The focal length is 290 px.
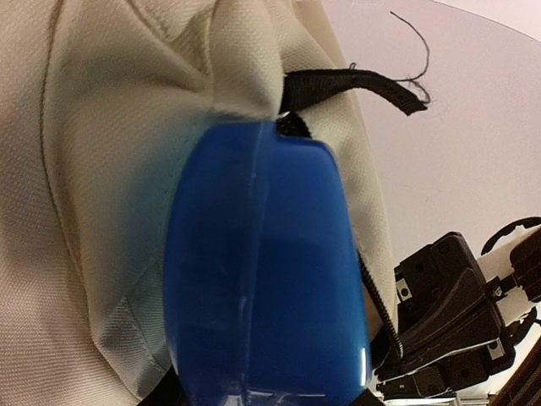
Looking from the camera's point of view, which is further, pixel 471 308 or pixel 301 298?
pixel 471 308

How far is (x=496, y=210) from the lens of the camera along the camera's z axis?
50.7 cm

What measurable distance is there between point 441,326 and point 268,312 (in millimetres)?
99

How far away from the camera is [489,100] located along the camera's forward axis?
46.3cm

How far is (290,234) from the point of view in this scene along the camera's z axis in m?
0.065

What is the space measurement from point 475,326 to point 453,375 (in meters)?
0.056

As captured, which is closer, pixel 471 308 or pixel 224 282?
pixel 224 282

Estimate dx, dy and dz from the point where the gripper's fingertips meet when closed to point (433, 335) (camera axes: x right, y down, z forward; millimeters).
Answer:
(76, 10, 10)

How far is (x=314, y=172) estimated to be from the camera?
0.071 m

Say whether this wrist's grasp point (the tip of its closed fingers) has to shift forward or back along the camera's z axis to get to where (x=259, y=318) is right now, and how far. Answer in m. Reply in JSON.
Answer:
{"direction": "back", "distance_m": 0.033}

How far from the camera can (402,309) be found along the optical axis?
0.537ft

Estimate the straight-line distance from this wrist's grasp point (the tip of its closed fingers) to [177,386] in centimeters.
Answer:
3.9

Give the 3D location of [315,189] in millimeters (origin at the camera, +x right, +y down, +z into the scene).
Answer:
(13, -2, 69)

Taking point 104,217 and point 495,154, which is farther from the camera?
point 495,154

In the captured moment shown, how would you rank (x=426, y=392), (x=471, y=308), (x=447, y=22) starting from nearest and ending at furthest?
1. (x=471, y=308)
2. (x=426, y=392)
3. (x=447, y=22)

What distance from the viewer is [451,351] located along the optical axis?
0.100 metres

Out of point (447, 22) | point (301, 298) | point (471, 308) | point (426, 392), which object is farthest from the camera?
point (447, 22)

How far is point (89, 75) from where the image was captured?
70 mm

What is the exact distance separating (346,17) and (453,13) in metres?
0.245

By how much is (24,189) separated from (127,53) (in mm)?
51

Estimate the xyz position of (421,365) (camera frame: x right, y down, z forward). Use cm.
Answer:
(6.9, 7.3, 9.7)

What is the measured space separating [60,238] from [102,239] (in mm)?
18

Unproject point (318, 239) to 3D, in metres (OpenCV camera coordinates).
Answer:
(0.013, 0.010, 0.065)

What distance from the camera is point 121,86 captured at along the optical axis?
0.075 meters

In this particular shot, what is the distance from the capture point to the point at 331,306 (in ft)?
0.200

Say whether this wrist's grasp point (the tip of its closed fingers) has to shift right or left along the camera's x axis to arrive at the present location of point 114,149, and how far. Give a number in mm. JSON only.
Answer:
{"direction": "left", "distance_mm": 45}

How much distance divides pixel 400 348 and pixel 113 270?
0.115 metres
